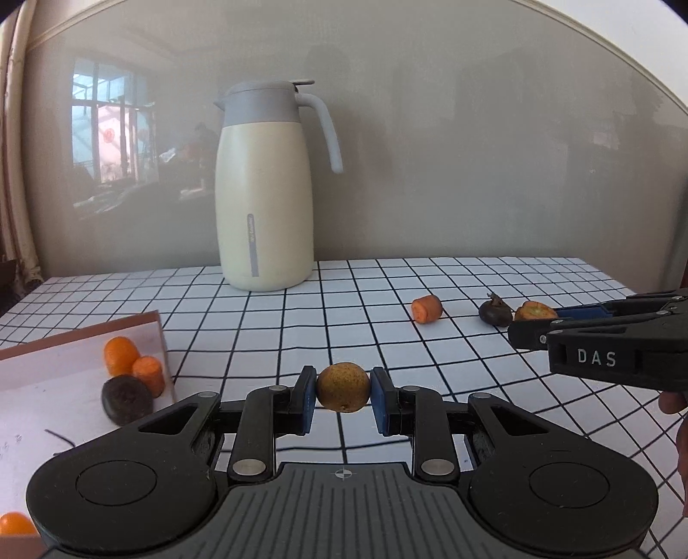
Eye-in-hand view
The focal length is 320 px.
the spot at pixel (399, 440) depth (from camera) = 20.6 centimeters
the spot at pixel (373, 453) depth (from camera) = 19.6 centimeters
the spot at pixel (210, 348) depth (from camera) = 30.1 centimeters
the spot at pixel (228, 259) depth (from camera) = 40.0 centimeters
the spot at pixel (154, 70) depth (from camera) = 37.1 centimeters
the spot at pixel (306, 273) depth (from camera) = 44.1 centimeters
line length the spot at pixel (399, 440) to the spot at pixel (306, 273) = 28.4 centimeters
